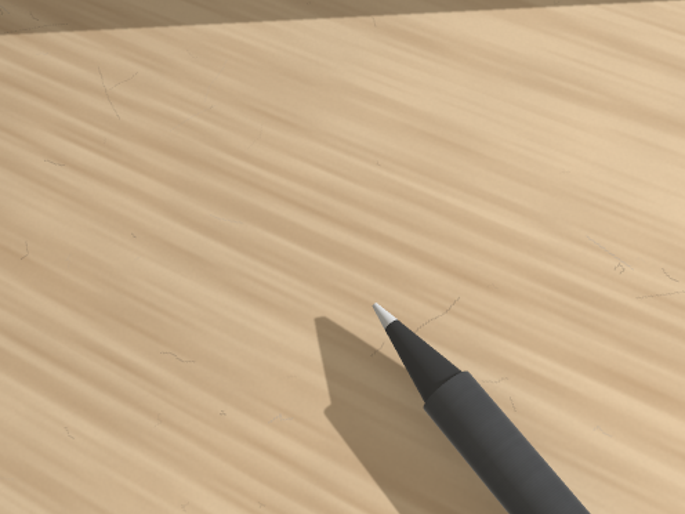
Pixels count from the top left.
<question>Estimate how far from the lens the marker at (x=517, y=474) is. In mm, please. Answer in a sentence.</question>
<answer>Measured from the camera, the marker at (x=517, y=474) is 156 mm away.</answer>
<question>For this image, determine the depth of the spot at pixel (x=651, y=350). In mm, please. Answer in a sentence.</question>
<answer>The distance between the lens and the spot at pixel (x=651, y=350) is 174 mm.</answer>
<question>From the camera, how far is the spot at pixel (x=249, y=451)? In mm, please. Answer in a sentence.</question>
<answer>The spot at pixel (x=249, y=451) has a depth from the camera of 175 mm.</answer>
<question>At what distance from the camera does the spot at pixel (x=252, y=104) appear? In mm, please. Answer in a sentence.</question>
<answer>The z-distance from the camera to the spot at pixel (x=252, y=104) is 209 mm.</answer>
<question>Range to the spot at pixel (x=113, y=115)? In mm, please. Answer in a sentence.</question>
<answer>The image puts the spot at pixel (x=113, y=115) at a depth of 213 mm.</answer>
<question>Of the spot at pixel (x=357, y=391) and the spot at pixel (x=37, y=130), which has the smaller depth? Answer in a sentence.</question>
<answer>In the comparison between the spot at pixel (x=357, y=391) and the spot at pixel (x=37, y=130), the closer to the camera is the spot at pixel (x=357, y=391).</answer>
<question>distance from camera to the spot at pixel (x=493, y=147)? In mm, please. Answer in a sentence.</question>
<answer>The camera sees the spot at pixel (x=493, y=147) at a depth of 197 mm.</answer>
